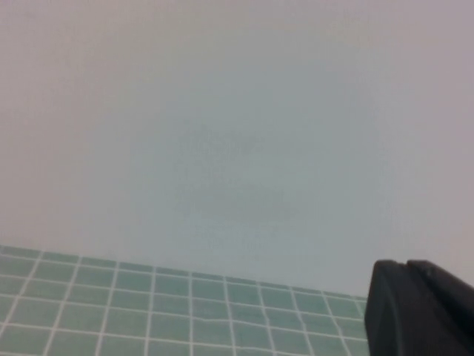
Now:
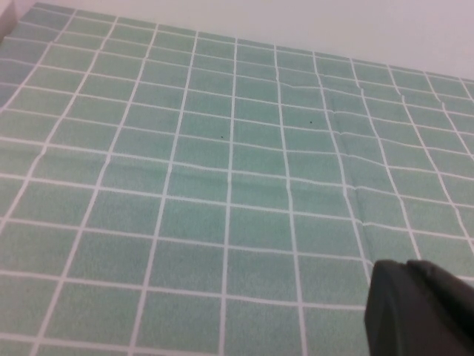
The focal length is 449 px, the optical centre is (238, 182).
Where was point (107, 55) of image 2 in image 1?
[26, 301]
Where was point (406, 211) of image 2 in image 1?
out of view
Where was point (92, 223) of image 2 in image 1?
out of view
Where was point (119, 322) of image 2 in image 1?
out of view
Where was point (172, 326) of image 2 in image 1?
out of view
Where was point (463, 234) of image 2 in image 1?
out of view
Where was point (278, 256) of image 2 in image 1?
out of view
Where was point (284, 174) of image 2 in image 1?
out of view
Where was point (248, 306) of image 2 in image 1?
out of view
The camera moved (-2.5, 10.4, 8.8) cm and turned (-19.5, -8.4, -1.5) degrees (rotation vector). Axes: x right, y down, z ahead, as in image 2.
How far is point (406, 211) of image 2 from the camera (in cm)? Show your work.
In image 1: out of view, so can't triangulate
Depth ≈ 46.4 cm
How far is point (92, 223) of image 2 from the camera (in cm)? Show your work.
In image 1: out of view, so can't triangulate
Depth ≈ 39.7 cm
